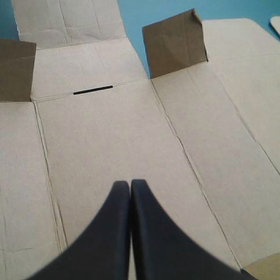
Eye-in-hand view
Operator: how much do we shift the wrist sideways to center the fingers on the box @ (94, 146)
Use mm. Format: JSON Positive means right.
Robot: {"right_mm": -42}
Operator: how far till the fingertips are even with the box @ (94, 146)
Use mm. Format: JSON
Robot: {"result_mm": 242}
